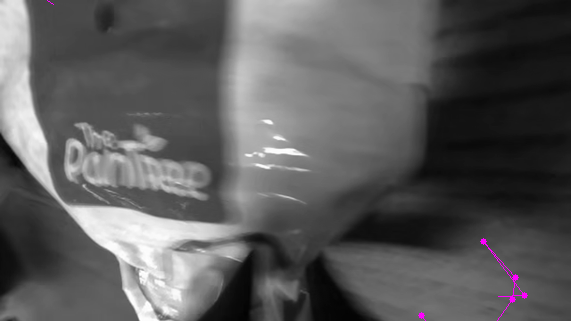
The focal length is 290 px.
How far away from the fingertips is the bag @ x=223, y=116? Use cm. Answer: 5 centimeters
